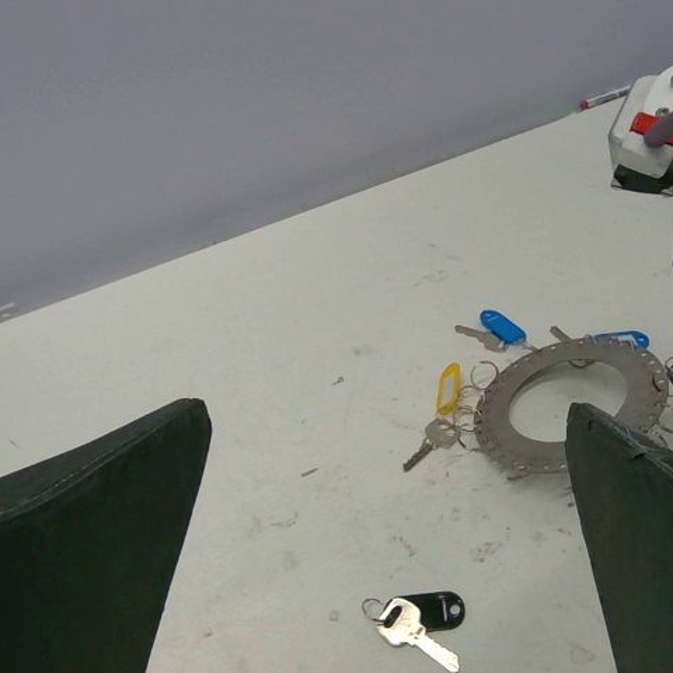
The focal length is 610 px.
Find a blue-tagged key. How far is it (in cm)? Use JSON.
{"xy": [494, 321], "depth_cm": 53.2}
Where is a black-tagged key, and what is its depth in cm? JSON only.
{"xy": [445, 610], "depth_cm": 35.8}
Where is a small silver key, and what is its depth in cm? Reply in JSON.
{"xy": [403, 630], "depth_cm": 35.1}
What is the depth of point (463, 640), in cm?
34.7
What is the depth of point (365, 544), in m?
0.398
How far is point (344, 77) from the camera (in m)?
0.708
